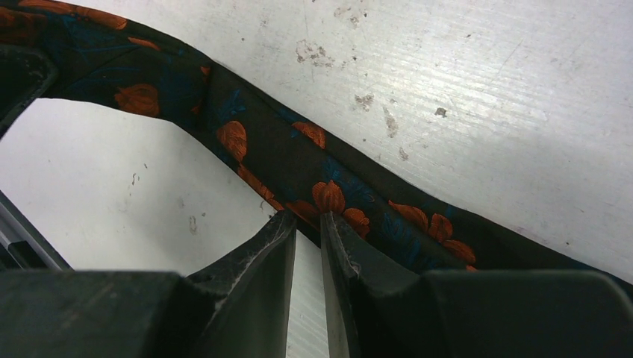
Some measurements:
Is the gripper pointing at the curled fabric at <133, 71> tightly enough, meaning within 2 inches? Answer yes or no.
no

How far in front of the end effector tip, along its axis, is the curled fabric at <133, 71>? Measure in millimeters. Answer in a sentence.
Only counting the approach direction, the curled fabric at <133, 71> is forward of the fingertip plane by 53 millimeters.

